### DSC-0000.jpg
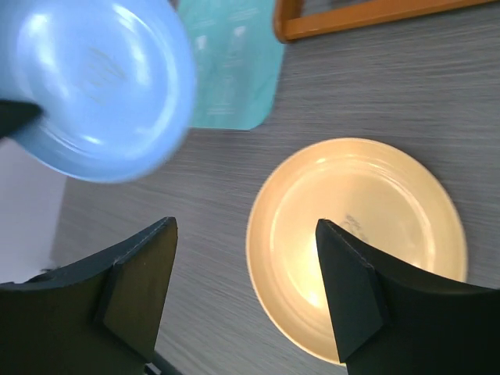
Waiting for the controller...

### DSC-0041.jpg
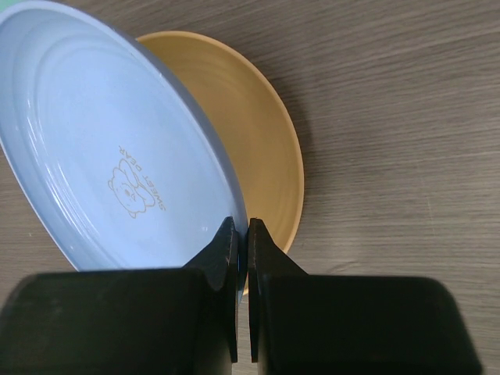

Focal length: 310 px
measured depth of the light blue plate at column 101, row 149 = 18.9 cm
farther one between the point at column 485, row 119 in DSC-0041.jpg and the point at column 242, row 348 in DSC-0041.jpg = the point at column 242, row 348 in DSC-0041.jpg
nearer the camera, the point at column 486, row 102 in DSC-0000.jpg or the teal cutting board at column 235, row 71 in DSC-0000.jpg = the point at column 486, row 102 in DSC-0000.jpg
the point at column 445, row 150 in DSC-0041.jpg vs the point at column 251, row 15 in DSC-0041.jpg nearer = the point at column 445, row 150 in DSC-0041.jpg
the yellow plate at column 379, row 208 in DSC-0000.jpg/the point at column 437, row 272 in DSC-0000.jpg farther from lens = the yellow plate at column 379, row 208 in DSC-0000.jpg
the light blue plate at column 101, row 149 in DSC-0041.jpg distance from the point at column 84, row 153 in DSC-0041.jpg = 1.8 cm
